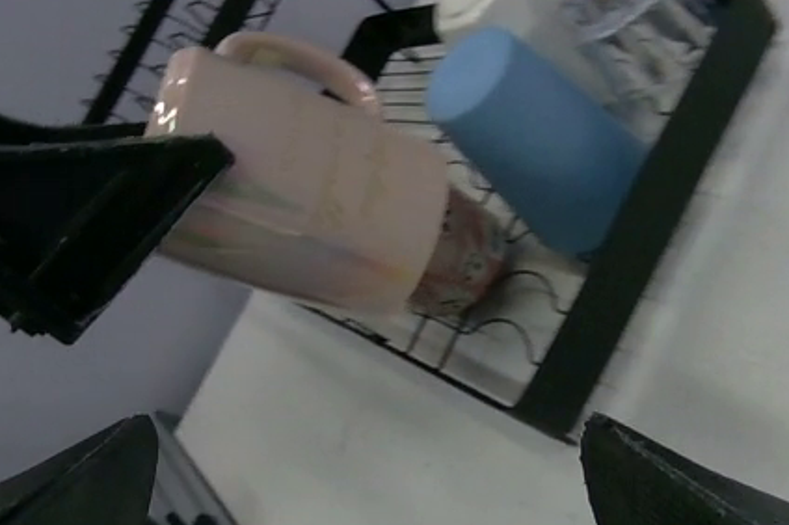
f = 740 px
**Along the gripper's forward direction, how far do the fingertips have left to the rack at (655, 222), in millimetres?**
217 millimetres or so.

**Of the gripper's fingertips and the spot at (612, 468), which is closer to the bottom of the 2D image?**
The spot at (612, 468) is nearer the bottom of the 2D image than the gripper's fingertips.

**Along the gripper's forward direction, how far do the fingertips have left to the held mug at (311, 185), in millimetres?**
136 millimetres or so.

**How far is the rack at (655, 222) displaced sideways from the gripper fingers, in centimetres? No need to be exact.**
16 centimetres to the right, approximately.

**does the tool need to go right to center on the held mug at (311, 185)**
no

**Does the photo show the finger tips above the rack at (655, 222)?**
No.

